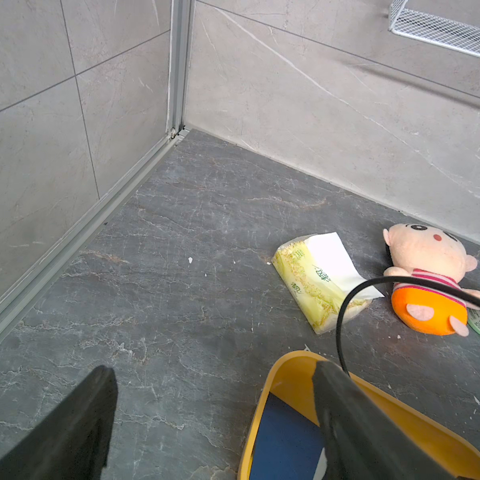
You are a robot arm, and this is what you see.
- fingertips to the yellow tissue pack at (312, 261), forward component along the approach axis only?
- Around 0.278 m to go.
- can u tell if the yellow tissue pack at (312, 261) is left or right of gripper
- Pretty sure it's right.
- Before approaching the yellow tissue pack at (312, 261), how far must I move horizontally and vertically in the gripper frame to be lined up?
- You'd move 0.147 m right and 0.134 m down.
